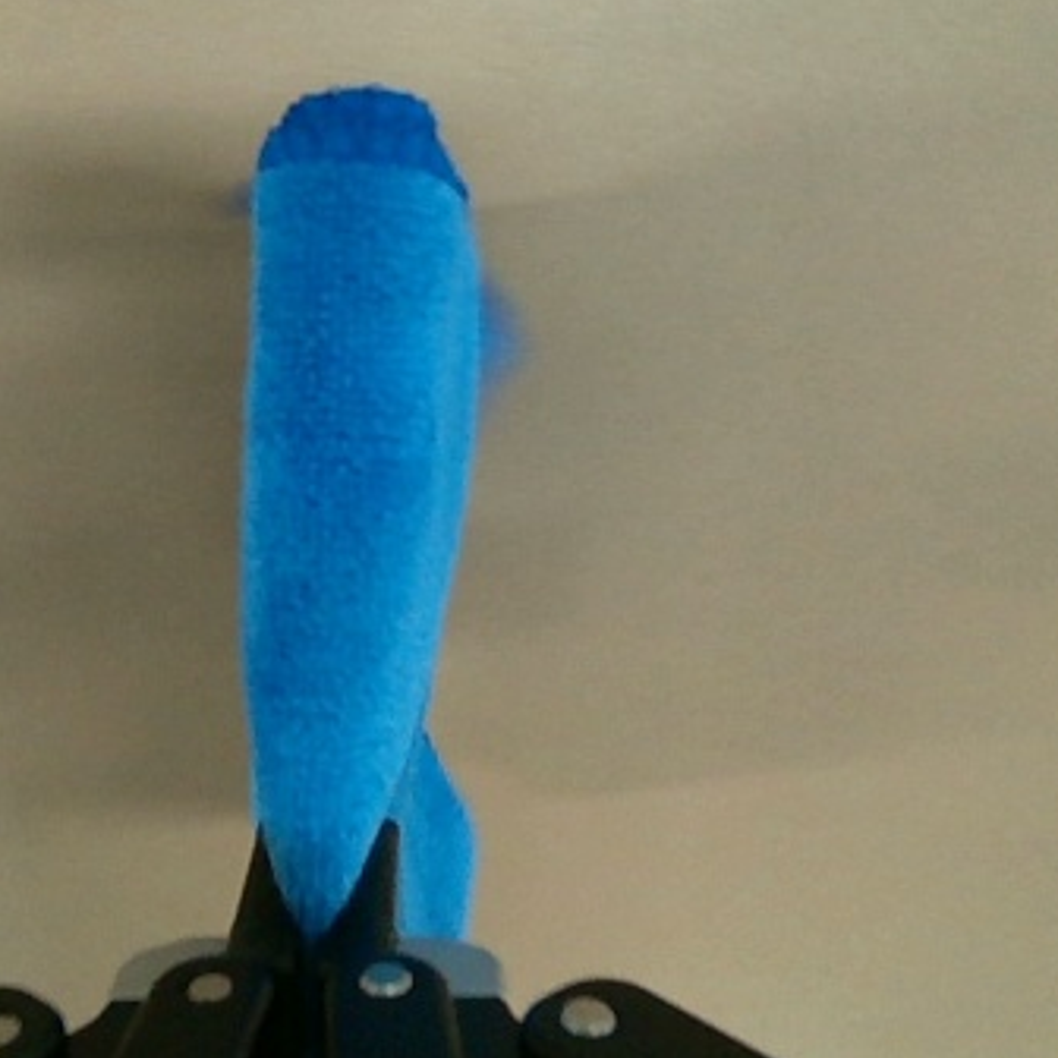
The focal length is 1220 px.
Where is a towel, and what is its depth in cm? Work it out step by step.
Pixel: (354, 530)
Endpoints: (357, 884), (381, 88)
Apparent size = √((381 − 357)² + (884 − 88)²) = 796 px
Real size ≈ 10.0 cm
Distance = focal length × real size ÷ apparent size = 1220 × 10.0 ÷ 796 = 15.3 cm
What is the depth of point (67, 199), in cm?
25.1
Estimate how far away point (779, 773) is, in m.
0.300
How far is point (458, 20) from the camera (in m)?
0.242
